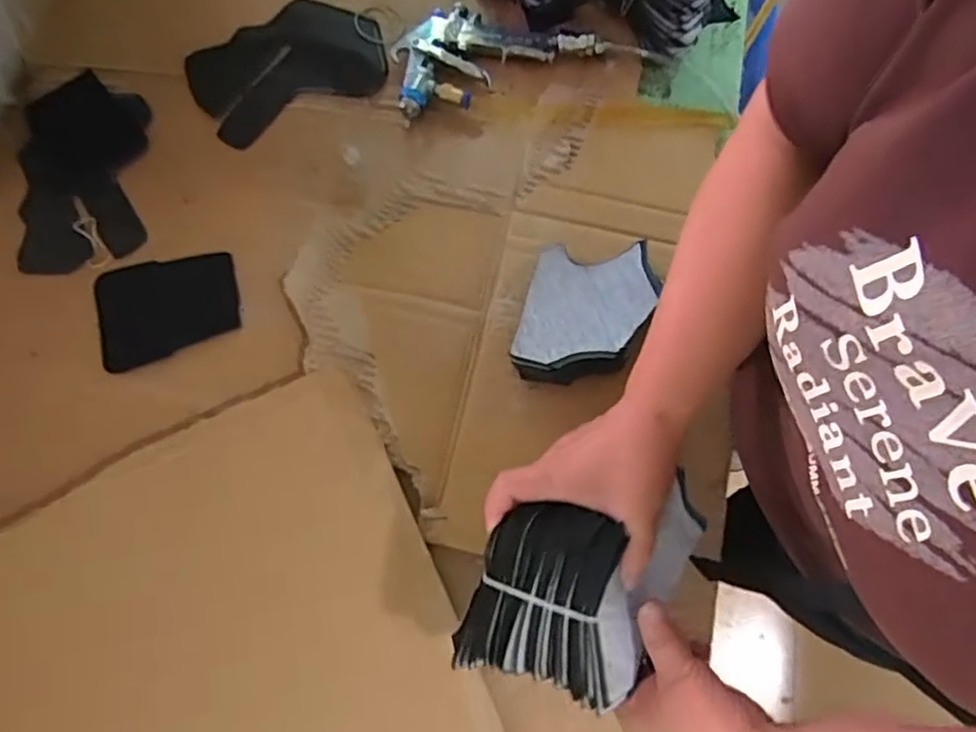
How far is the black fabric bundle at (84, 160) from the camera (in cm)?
65.4
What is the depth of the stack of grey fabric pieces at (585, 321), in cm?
58.1
